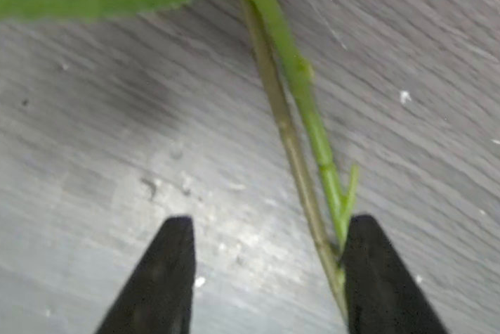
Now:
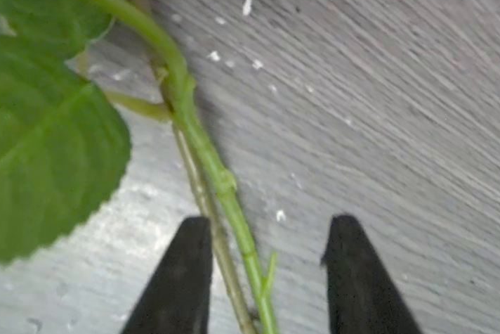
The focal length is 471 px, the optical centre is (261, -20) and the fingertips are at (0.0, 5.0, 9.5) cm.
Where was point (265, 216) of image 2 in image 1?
[389, 96]
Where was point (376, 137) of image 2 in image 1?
out of view
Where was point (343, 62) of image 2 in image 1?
out of view
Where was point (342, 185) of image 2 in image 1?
[473, 71]
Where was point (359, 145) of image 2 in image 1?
[493, 24]
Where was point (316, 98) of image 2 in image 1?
out of view
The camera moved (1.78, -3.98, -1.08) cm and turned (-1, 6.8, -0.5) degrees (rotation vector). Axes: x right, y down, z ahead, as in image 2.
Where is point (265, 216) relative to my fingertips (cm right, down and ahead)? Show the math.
Match in image 1: (389, 96)
Lens distortion: small
With the camera's turn undone = (389, 96) rotated by (1, -6.8, 0.5) degrees = (329, 85)
Parallax in y = 85 - 216 = -131 px
Pixels from centre = 85 - (-20) = 105 px
Depth = (focal length * move down - pixels from centre * move ahead) / parallax = (471 * (-3.98) - 105 * (-1.08)) / (-131) = (-1874.58 - (-113.4)) / (-131) = -1761.18 / (-131) = 13.4 cm
Right of the camera: about 0.1 cm
Down from the camera: about 6.3 cm
Offset = (right, down, depth) - fingertips = (0.1, 6.3, 13.4) - (0.0, 5.0, 9.5) = (0.1, 1.3, 3.9) cm
Would closing now pinch that exact spot? no
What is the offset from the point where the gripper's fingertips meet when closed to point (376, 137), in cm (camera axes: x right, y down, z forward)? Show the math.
Match in image 1: out of view, so can't triangulate
Estimated depth: about 15.4 cm
Right of the camera: about 3.8 cm
Down from the camera: about 4.8 cm
Offset = (right, down, depth) - fingertips = (3.8, 4.8, 15.4) - (0.0, 5.0, 9.5) = (3.8, -0.2, 5.9) cm
Would closing now pinch that exact spot? no
